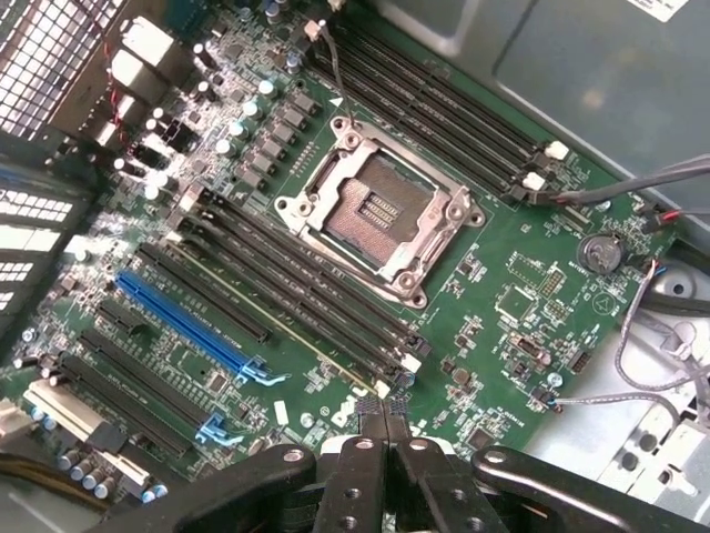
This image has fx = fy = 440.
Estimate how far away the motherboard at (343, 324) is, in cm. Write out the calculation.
True size ≈ 28.5 cm
Endpoints: (116, 172), (524, 445)
Apparent size = √((524 - 116)² + (445 - 172)²) = 491 px
Distance from the camera = focal length × true size / apparent size = 440 × 28.5 / 491 = 25.5 cm
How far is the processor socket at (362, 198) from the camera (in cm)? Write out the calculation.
True size ≈ 8.4 cm
Endpoints: (317, 167), (440, 253)
Apparent size = √((440 - 317)² + (253 - 167)²) = 150 px
Distance from the camera = focal length × true size / apparent size = 440 × 8.4 / 150 = 24.6 cm
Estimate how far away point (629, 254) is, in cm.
24.2
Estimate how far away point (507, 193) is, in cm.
23.1
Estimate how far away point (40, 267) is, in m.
0.26
